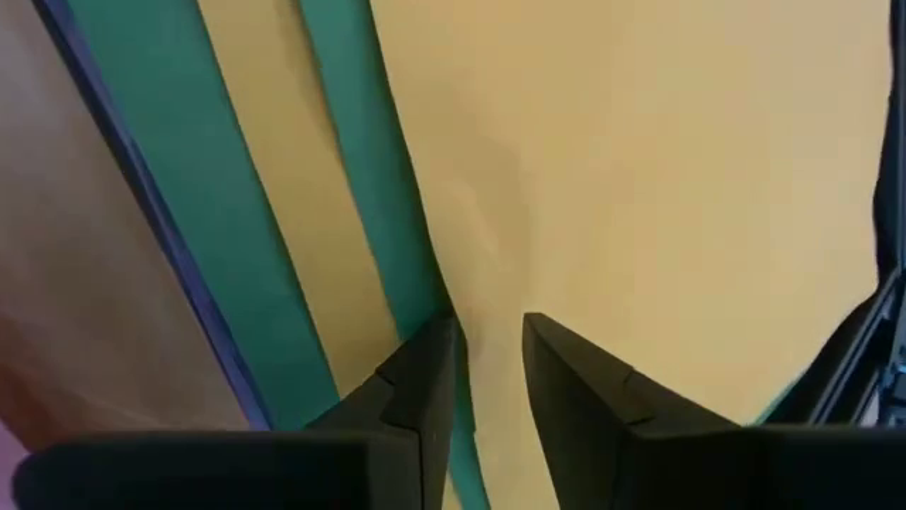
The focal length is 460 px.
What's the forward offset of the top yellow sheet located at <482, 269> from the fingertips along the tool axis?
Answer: 1.3 centimeters
